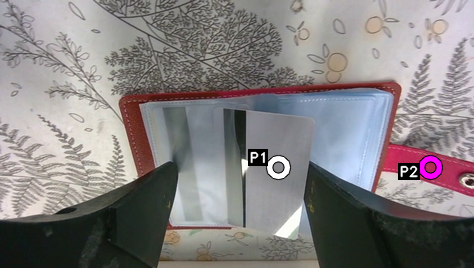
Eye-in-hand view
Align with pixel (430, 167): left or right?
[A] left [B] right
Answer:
B
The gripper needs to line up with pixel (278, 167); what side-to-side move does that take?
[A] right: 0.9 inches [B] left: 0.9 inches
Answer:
A
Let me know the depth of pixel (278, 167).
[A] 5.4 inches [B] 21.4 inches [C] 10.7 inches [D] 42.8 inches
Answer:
A
